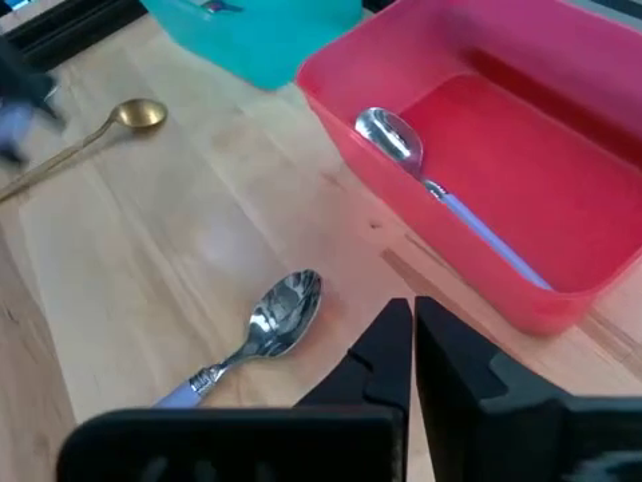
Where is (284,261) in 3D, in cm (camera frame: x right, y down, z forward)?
(-2.1, 1.2, 25.6)

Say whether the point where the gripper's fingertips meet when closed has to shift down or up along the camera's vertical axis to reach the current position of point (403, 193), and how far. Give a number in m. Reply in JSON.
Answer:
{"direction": "up", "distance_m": 0.041}

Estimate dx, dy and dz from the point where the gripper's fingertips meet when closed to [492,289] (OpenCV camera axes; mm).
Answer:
(51, 2, 72)

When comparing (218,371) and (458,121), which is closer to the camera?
(218,371)

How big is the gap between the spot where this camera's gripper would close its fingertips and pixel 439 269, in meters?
0.122

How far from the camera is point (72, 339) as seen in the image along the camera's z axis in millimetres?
273

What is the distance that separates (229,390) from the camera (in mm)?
225

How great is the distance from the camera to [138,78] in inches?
16.16

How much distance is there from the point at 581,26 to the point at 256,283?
21.6 cm

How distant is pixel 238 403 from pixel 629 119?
9.60 inches

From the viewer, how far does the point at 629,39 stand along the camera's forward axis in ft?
0.600

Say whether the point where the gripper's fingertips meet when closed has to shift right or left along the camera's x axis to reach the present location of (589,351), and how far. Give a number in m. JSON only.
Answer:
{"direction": "right", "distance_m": 0.096}

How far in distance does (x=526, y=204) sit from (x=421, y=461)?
140mm

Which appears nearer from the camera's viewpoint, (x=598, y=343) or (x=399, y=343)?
(x=399, y=343)

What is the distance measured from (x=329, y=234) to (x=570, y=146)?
0.148 meters

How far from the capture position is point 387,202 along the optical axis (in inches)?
9.70

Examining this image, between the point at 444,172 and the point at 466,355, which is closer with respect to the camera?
the point at 466,355

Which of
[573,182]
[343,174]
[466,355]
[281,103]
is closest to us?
[466,355]

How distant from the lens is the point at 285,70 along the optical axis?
33.5cm

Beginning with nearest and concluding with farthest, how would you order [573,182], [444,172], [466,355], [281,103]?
[466,355] → [573,182] → [444,172] → [281,103]

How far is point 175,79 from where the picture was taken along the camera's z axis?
0.391m

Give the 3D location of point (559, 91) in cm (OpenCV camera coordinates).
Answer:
(13.7, -8.6, 23.6)

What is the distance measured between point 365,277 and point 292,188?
0.085 meters

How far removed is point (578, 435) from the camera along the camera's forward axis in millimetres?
34

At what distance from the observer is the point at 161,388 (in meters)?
0.237

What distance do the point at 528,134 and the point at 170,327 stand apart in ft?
0.777

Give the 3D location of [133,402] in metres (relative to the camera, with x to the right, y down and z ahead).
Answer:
(-0.098, 0.084, 0.238)
